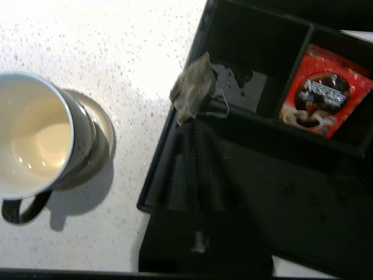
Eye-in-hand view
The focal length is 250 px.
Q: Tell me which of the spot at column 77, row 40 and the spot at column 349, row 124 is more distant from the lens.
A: the spot at column 77, row 40
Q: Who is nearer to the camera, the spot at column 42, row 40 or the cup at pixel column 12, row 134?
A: the cup at pixel column 12, row 134
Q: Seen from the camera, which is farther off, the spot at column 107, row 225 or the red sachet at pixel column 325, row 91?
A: the spot at column 107, row 225
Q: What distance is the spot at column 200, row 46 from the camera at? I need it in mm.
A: about 204 millimeters
